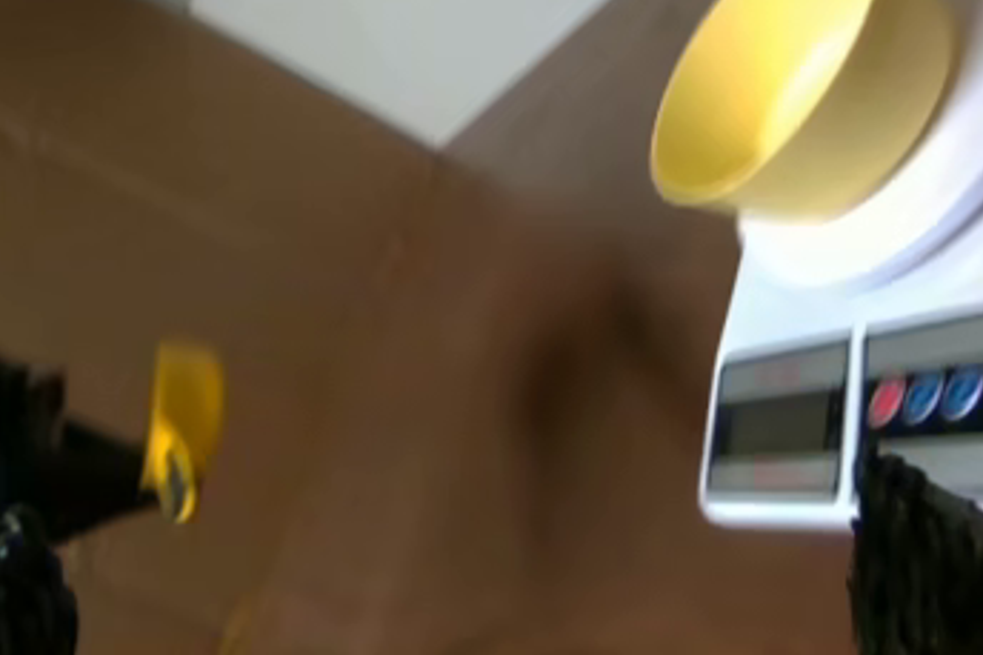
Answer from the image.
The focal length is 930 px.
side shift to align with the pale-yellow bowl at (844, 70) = 12.7 cm to the right
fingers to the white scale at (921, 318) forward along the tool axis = 18.2 cm
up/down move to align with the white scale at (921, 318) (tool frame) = 7.4 cm down
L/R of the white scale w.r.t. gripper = Right
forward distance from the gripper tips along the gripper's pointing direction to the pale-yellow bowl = 20.8 cm
